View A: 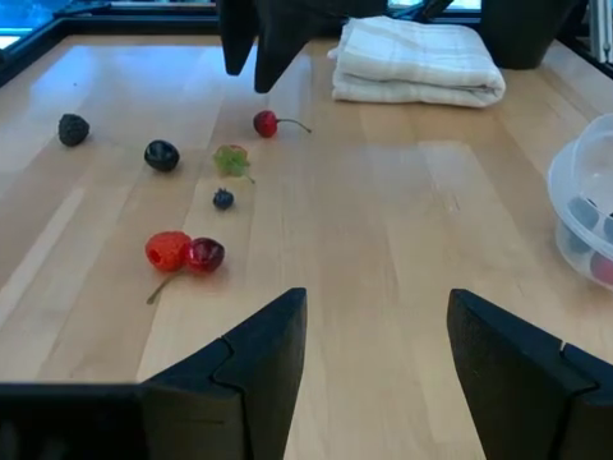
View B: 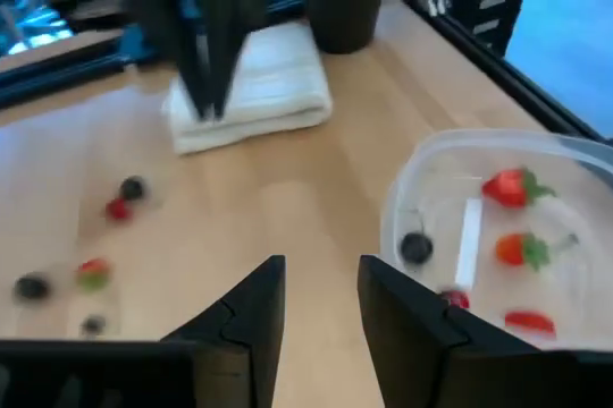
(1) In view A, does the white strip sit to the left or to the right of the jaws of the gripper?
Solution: left
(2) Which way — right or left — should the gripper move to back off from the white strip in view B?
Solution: left
